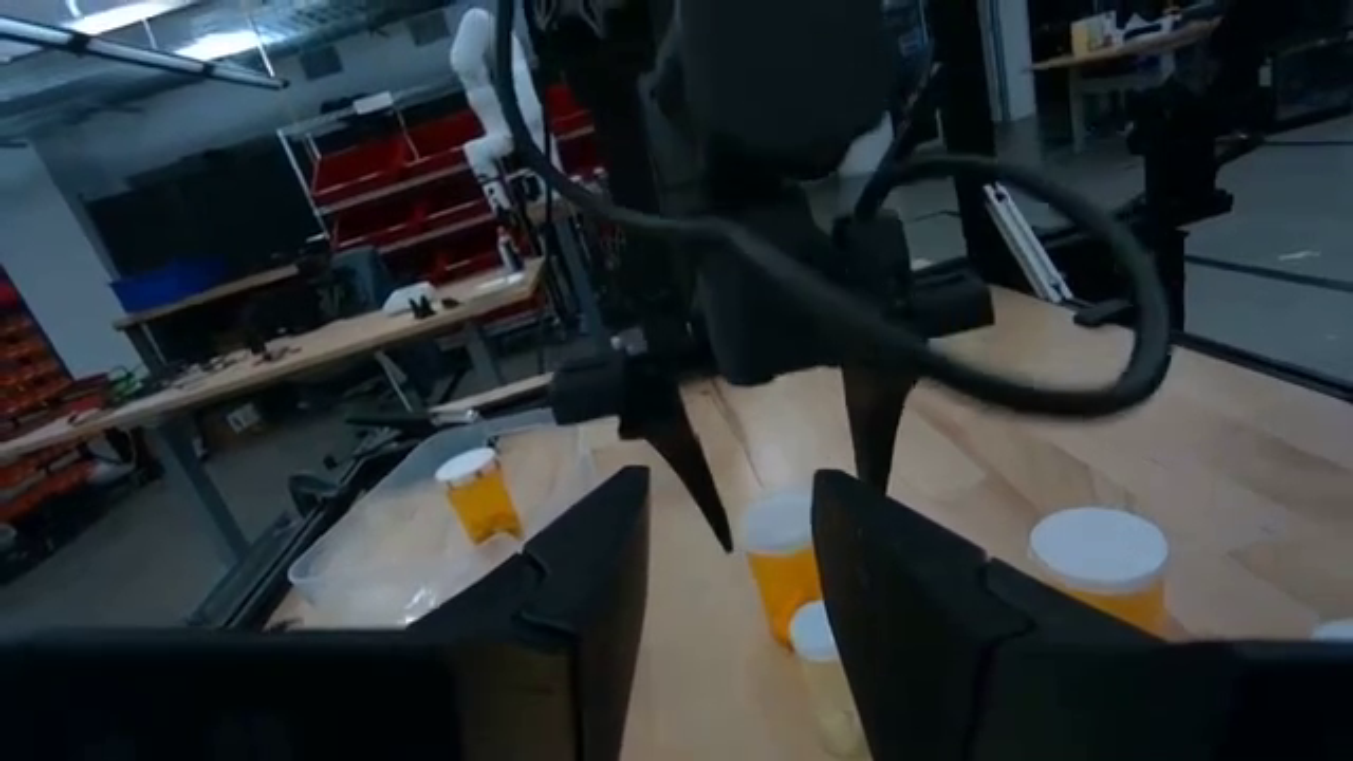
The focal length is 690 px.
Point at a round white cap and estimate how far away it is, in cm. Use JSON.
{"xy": [472, 463], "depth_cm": 50.0}
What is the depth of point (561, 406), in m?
0.28
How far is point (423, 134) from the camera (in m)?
3.65
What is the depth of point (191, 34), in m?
4.09
